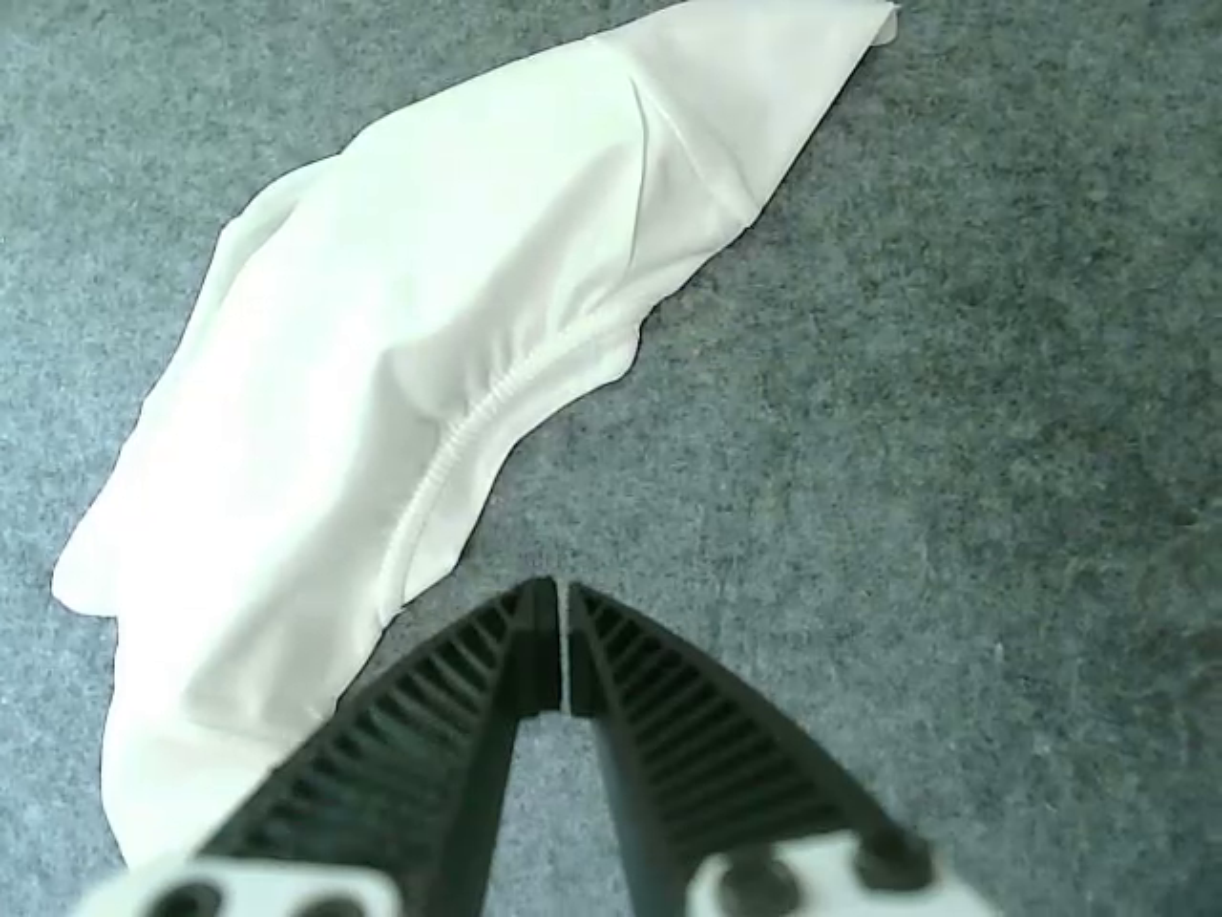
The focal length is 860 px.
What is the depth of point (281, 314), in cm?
27.1
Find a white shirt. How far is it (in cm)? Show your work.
Position in the image: (421, 365)
Opposite edges: (247, 207), (518, 440)
Apparent size = sqrt((518 - 247)^2 + (440 - 207)^2) = 357 px
True size ≈ 11.9 cm
Depth = focal length * true size / apparent size = 860 * 11.9 / 357 = 28.7 cm
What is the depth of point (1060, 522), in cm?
27.6
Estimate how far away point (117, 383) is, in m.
0.350
